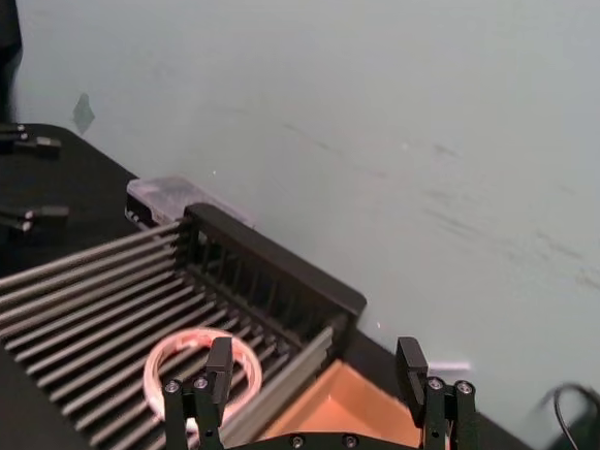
The z-distance from the camera to the point at (400, 206) is 41.1 centimetres.
The range from the camera to the point at (162, 196) is 51.5 centimetres.
The distance between the camera and the point at (328, 224) comes out to 46.8 centimetres.
The camera sees the point at (82, 187) at a depth of 58.7 centimetres.
Of the point at (223, 271) and the point at (151, 119), the one farther from the camera is the point at (151, 119).
Seen from the camera, the point at (235, 278) lies at a depth of 41.3 centimetres.
